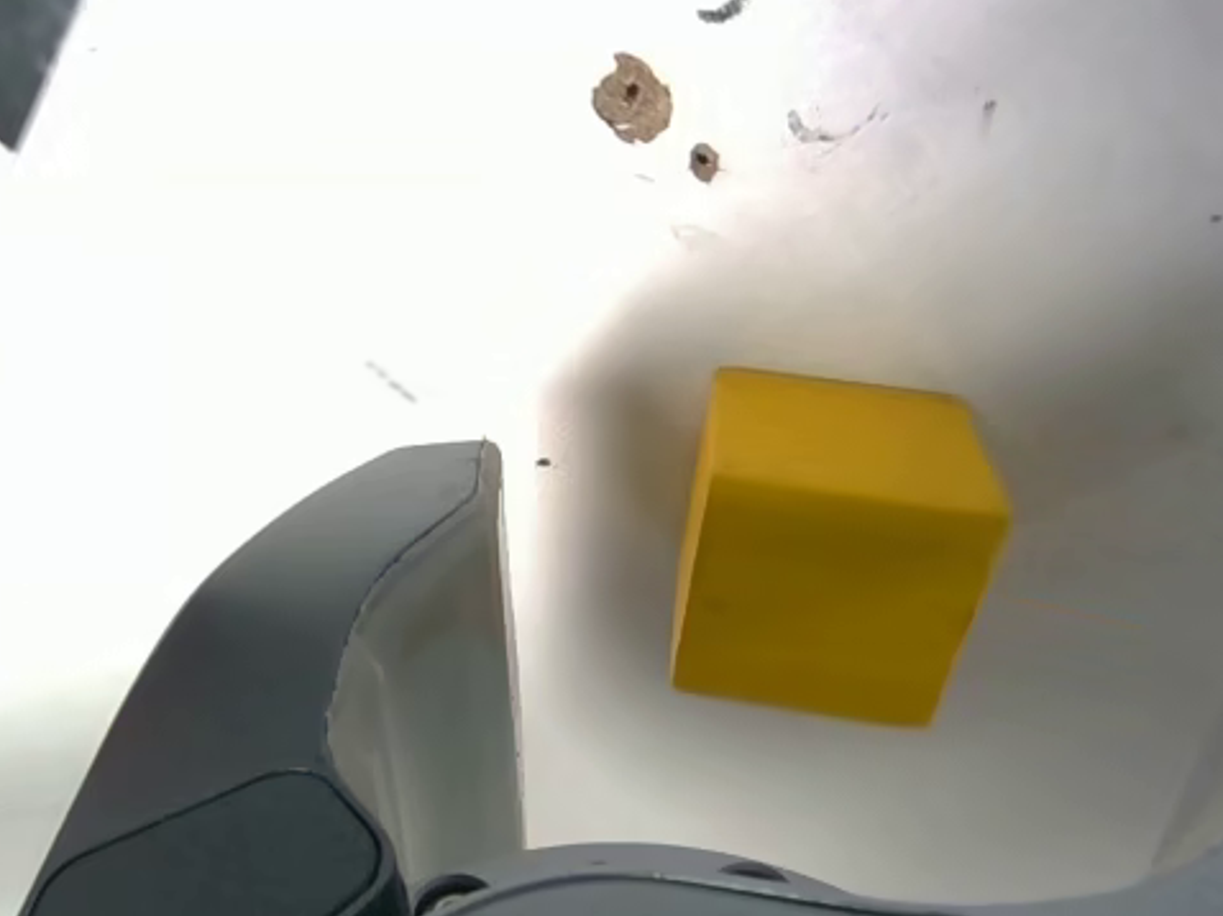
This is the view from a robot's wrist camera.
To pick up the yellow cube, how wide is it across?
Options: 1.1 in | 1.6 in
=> 1.6 in
